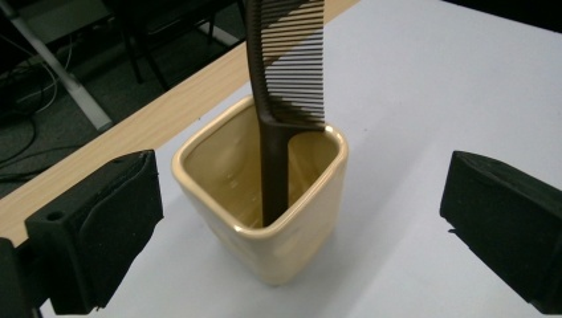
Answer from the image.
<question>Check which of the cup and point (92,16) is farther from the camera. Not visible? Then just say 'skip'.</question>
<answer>Point (92,16)</answer>
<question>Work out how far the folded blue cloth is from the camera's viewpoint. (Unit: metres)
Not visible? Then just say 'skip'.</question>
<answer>skip</answer>
